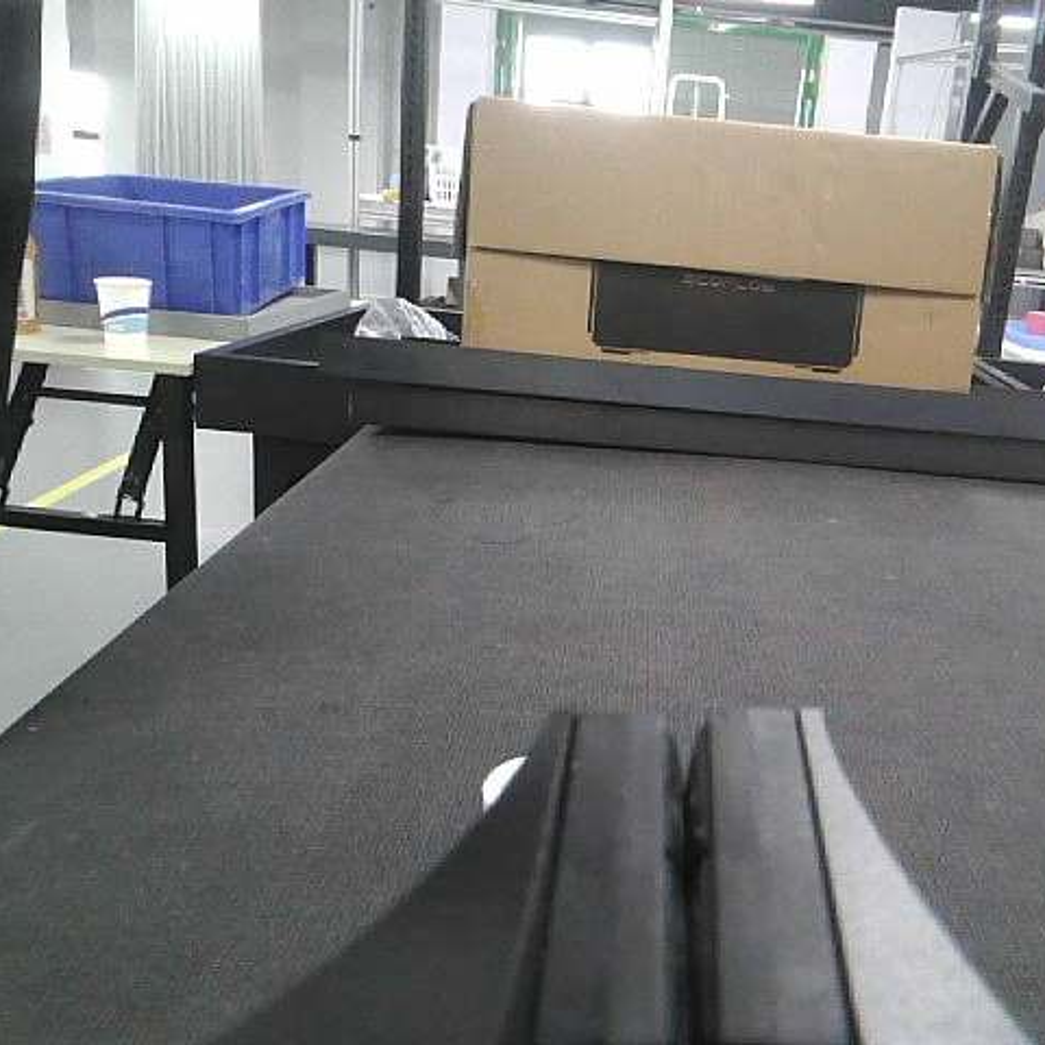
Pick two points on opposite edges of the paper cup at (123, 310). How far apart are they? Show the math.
Real span ≈ 9.2 cm
Endpoints: (123, 277), (123, 347)
Span in the image = 347 − 277 = 70 px
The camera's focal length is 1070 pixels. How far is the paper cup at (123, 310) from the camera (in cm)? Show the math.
Distance = focal length × real span ÷ span in the image = 1070 × 9.2 ÷ 70 = 140.6 cm
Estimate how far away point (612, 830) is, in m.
0.089
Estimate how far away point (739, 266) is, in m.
0.939
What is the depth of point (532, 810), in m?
0.092
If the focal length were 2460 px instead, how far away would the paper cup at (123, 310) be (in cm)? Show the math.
Distance = focal length × real span ÷ span in the image = 2460 × 9.2 ÷ 70 = 323.3 cm
